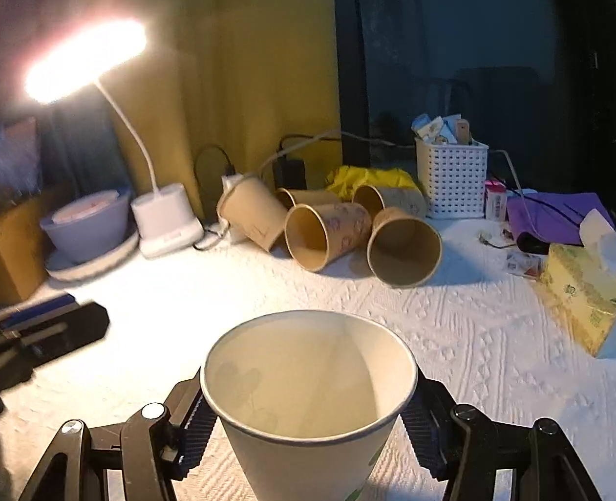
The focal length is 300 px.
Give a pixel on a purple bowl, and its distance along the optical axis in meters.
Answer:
[86,227], 0.339 meters

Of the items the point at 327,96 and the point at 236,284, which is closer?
the point at 236,284

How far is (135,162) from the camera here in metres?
0.420

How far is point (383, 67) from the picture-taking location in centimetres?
53.5

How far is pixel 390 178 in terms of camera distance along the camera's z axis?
0.425 meters

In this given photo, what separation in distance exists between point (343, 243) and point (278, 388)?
0.716 feet

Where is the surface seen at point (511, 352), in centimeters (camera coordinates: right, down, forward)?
(16.1, 7.7, 18.9)

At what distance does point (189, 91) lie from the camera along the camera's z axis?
389mm

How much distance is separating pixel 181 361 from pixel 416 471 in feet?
0.627

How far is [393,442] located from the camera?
14.2cm

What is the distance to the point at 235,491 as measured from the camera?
11.4 cm

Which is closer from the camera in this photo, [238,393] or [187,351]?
[238,393]

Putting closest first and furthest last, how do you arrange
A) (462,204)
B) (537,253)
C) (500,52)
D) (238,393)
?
1. (238,393)
2. (537,253)
3. (462,204)
4. (500,52)

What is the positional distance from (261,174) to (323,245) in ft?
0.630

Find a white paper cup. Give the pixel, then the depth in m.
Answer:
(313, 412), 0.117 m

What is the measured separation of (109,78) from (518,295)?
0.572 meters

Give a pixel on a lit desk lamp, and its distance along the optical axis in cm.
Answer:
(167, 224), 42.7 cm

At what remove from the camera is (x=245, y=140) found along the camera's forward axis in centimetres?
44.8

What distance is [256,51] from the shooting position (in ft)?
1.256

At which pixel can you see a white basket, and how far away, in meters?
(453, 185), 0.402 meters

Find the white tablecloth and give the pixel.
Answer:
(484, 344)

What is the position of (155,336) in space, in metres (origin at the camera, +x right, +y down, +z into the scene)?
(-0.144, 0.078, 0.250)

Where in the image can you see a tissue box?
[592,295]
